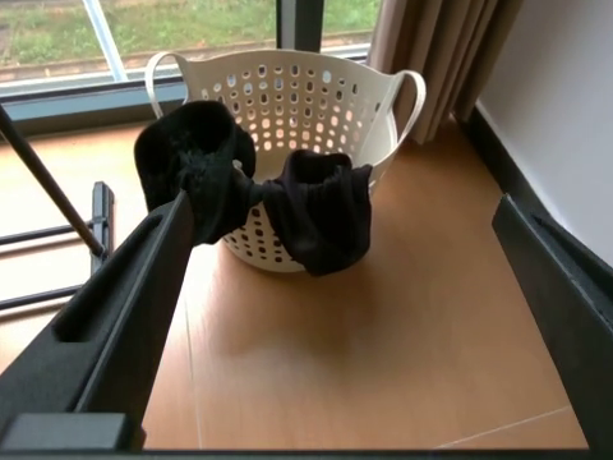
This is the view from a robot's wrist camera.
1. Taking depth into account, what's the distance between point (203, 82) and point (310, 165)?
Approx. 302 millimetres.
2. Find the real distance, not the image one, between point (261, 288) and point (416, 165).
Approx. 557 millimetres.
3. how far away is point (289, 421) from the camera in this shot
Approx. 755 millimetres.
